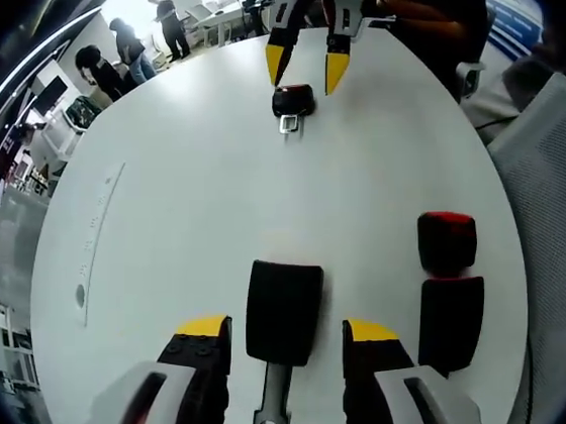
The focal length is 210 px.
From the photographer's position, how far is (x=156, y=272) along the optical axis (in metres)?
0.19

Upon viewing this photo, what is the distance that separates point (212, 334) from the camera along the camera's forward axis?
3.20 inches

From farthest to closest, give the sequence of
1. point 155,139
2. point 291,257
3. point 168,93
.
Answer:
1. point 168,93
2. point 155,139
3. point 291,257

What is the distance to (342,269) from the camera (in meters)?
0.16

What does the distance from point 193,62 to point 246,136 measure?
41.5cm

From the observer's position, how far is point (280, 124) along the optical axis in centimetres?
23.6

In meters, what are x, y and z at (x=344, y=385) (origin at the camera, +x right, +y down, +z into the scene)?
(0.047, 0.133, 0.120)

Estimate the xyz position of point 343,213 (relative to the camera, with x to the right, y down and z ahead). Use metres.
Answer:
(0.052, 0.001, 0.180)

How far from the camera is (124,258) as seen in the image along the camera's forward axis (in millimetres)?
211

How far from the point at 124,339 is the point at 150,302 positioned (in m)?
0.07

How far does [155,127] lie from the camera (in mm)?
315

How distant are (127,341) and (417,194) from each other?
0.35 meters

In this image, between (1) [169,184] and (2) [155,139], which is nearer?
(1) [169,184]

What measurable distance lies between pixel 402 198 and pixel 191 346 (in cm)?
19.2

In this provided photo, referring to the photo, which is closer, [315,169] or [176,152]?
[315,169]

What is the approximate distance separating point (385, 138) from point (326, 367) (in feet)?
0.74

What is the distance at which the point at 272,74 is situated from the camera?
0.20 meters

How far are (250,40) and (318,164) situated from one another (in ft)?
1.53

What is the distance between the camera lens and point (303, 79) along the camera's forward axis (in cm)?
27.8

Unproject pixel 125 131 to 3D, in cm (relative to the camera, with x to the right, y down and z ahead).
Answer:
(-34.4, -17.8, 35.2)

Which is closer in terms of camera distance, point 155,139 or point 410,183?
point 410,183

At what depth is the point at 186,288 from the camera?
18.0cm

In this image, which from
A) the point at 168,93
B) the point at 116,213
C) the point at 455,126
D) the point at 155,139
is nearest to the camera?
the point at 455,126
